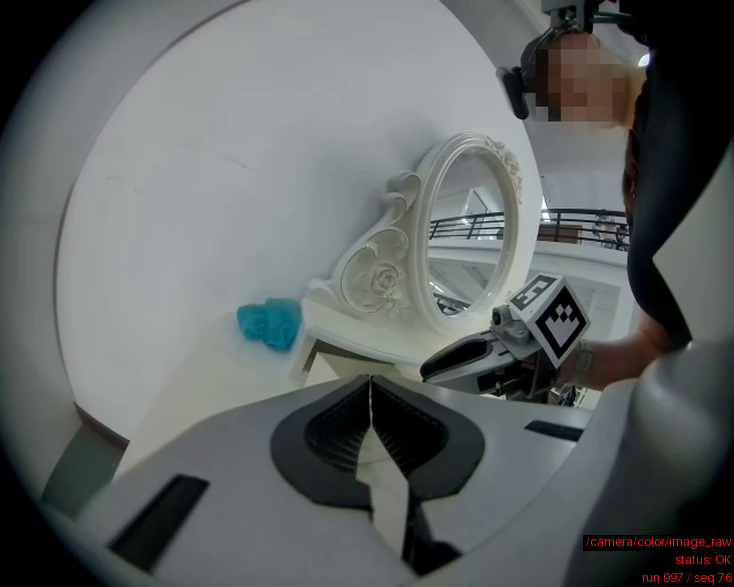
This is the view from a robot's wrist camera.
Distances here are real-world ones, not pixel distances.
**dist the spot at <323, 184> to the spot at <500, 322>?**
~14.8 in

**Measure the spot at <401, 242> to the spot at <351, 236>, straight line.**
~4.2 in

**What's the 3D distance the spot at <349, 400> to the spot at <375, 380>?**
~1.0 in

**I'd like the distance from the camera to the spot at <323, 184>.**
~12.0 in

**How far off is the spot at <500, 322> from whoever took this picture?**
~7.1 in

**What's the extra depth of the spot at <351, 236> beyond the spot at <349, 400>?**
~10.8 in

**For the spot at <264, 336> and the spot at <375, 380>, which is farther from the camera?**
the spot at <264, 336>

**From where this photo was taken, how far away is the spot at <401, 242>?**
~13.7 in

